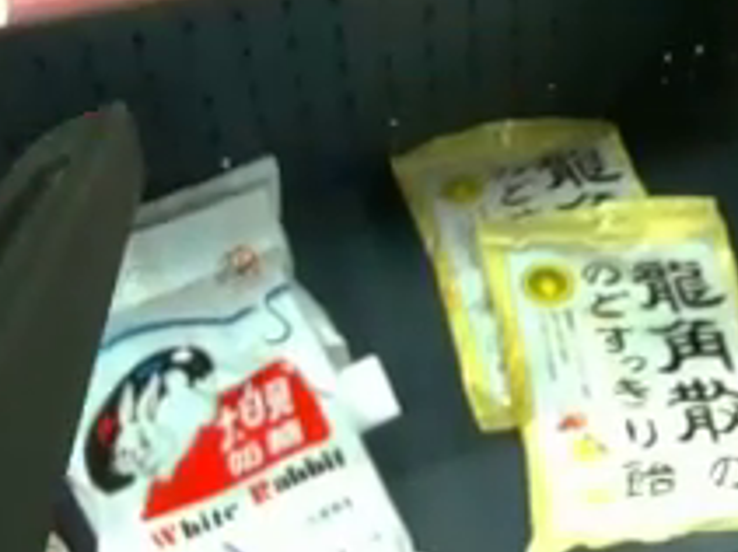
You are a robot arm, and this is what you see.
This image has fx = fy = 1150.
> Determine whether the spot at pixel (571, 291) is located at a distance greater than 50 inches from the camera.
Nope
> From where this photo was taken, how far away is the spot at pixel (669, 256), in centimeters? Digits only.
58.8
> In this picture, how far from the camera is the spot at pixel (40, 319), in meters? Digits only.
0.104
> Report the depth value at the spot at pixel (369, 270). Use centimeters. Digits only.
62.4
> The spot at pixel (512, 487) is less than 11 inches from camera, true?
Nope
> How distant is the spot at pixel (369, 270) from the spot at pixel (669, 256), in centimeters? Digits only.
16.0
